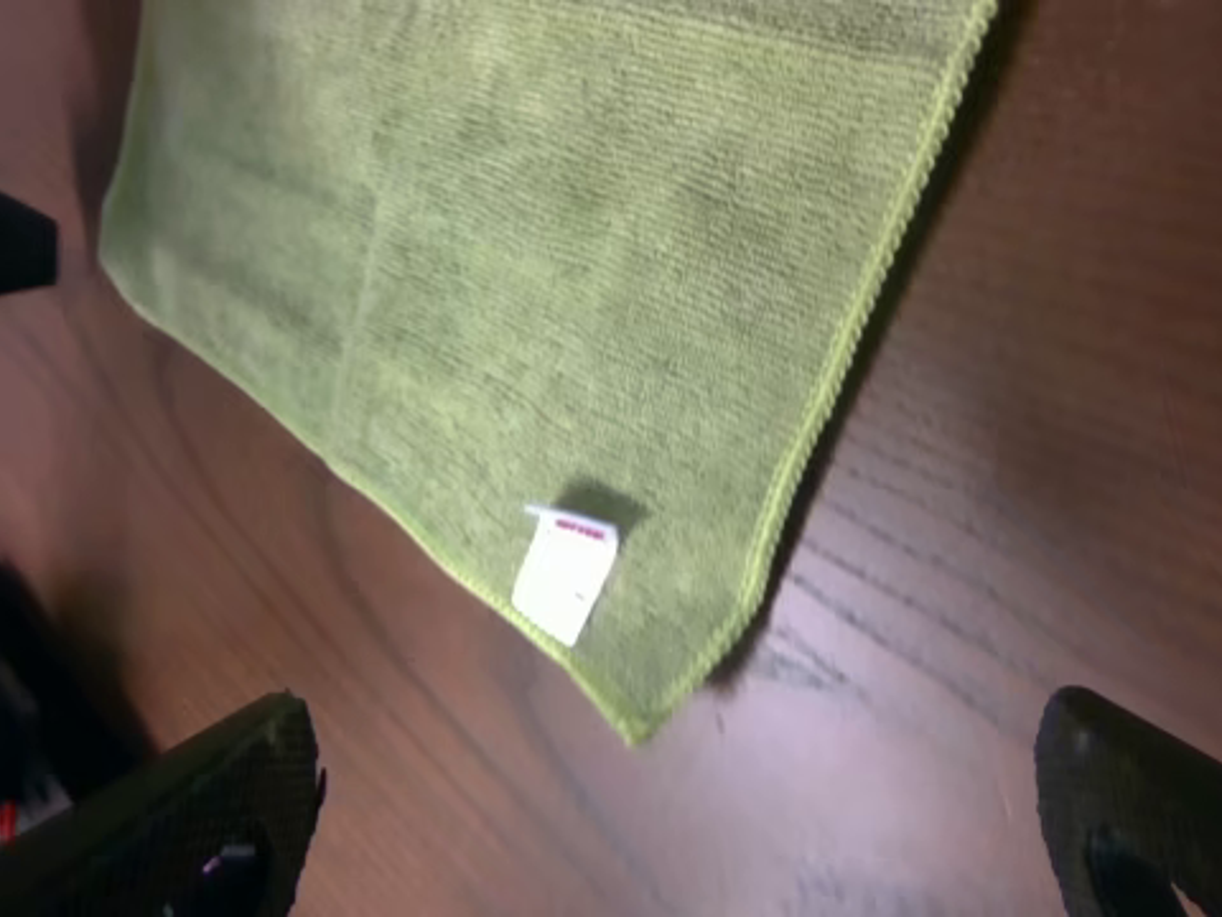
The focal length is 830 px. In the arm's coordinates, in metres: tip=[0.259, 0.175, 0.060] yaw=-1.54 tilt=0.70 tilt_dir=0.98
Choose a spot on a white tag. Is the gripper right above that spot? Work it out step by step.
White tag: pixel (566, 559)
Where the gripper would land: (886, 625)
Offset right in the picture ≈ -0.077 m
Offset up in the picture ≈ 0.005 m
Picture right, in the arm's axes = (cos(yaw), sin(yaw)) = (cos(-1.54), sin(-1.54)) = (0.031, -1.000)
Picture up, in the arm's axes = (-sin(yaw), cos(yaw)) = (1.000, 0.031)
Move = offset right × picture right + offset up × picture up = -0.077 × (0.031, -1.000) + 0.005 × (1.000, 0.031) = (0.003, 0.077) m
New position = tip + move = (0.259, 0.175) + (0.003, 0.077) = (0.262, 0.252) m
Length of the move = √(0.003² + 0.077²) = 0.077 m
Lined up (within 0.02 m)? 0.077 ≥ 0.02, so no
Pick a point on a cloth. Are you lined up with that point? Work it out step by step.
Cloth: pixel (505, 220)
Where the gripper would land: (886, 625)
Offset right in the picture ≈ -0.098 m
Offset up in the picture ≈ 0.088 m
Picture right, in the arm's axes = (cos(yaw), sin(yaw)) = (cos(-1.54), sin(-1.54)) = (0.031, -1.000)
Picture up, in the arm's axes = (-sin(yaw), cos(yaw)) = (1.000, 0.031)
Move = offset right × picture right + offset up × picture up = -0.098 × (0.031, -1.000) + 0.088 × (1.000, 0.031) = (0.085, 0.101) m
New position = tip + move = (0.259, 0.175) + (0.085, 0.101) = (0.344, 0.276) m
Length of the move = √(0.085² + 0.101²) = 0.132 m
Lined up (within 0.02 m)? 0.132 ≥ 0.02, so no
